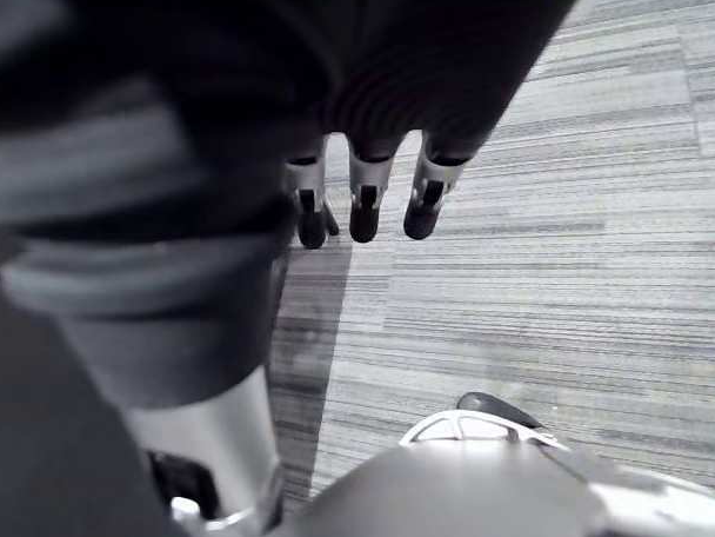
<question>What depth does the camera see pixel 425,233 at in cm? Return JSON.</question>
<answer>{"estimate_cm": 17.6}</answer>
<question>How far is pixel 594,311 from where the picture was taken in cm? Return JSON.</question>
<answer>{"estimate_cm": 53.4}</answer>
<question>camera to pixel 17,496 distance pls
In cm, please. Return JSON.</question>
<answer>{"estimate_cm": 20.4}</answer>
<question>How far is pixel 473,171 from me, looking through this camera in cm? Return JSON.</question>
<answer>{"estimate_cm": 68.2}</answer>
